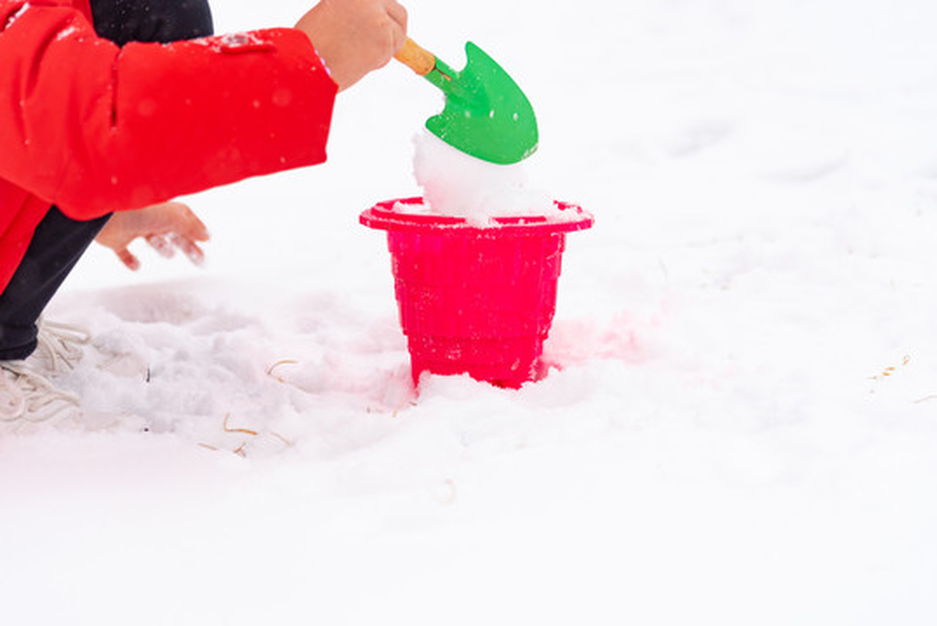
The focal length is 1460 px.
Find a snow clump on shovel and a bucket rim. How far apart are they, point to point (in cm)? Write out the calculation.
Snow clump on shovel: pixel (473, 185), depth ≈ 115.5 cm
Bucket rim: pixel (461, 225), depth ≈ 110.6 cm
Offset across the image ≈ 3.6 cm
Depth offset = 115.5 - 110.6 = 4.9 cm
Straight-line distance = √(offset across the image² + depth offset²) = √(3.6² + 4.9²) = 6.1 cm
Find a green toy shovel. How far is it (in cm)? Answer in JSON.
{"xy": [477, 106], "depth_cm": 115.7}
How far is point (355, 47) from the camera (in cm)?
99.5
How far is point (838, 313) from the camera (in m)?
1.302
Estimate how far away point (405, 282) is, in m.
1.154
